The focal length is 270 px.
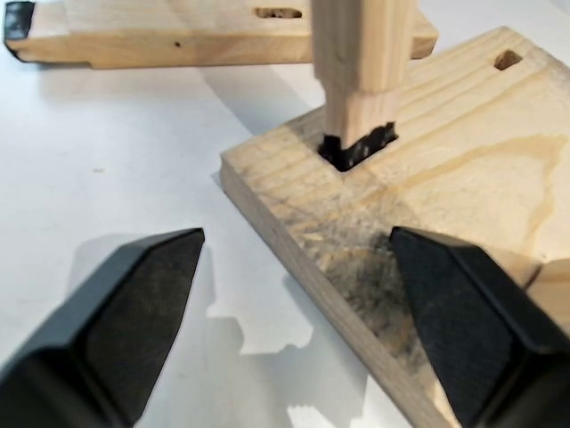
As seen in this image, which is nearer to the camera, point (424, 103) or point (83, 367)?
point (83, 367)

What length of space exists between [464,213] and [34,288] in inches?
6.76

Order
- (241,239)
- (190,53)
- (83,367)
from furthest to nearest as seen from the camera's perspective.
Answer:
(190,53) → (241,239) → (83,367)

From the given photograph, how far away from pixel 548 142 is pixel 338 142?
4.31 inches

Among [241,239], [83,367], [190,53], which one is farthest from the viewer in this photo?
[190,53]

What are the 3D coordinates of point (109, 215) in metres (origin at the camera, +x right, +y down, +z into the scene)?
(-0.080, -0.005, 0.120)

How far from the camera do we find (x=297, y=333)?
4.34 inches

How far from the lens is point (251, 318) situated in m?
0.110

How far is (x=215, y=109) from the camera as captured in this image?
0.162 meters

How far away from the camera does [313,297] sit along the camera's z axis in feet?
0.366

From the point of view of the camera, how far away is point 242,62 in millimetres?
180

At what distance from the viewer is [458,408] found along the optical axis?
64 millimetres

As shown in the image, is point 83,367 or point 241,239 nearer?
point 83,367

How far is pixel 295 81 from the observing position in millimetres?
183

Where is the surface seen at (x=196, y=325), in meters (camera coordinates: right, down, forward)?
(-0.036, 0.039, 0.106)

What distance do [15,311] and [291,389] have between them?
0.348 feet

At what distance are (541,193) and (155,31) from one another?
0.213 m

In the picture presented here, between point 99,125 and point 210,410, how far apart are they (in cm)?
14.6

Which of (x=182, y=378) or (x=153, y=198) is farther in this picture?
(x=153, y=198)

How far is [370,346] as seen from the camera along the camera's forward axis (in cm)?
9.5

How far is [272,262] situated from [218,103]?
10.7cm

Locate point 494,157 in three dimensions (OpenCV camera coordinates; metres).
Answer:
(0.094, -0.032, 0.124)

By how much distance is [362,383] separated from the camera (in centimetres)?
10.6
